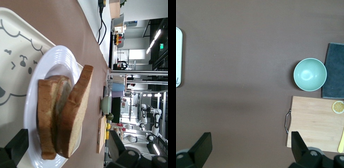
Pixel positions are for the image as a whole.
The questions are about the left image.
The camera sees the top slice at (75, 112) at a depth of 6.6 in.
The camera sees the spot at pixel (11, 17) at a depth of 6.4 in.
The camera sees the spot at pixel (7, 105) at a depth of 6.6 in.
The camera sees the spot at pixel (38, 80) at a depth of 6.8 in.
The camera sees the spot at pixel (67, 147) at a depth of 6.8 in.
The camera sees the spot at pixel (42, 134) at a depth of 6.8 in.
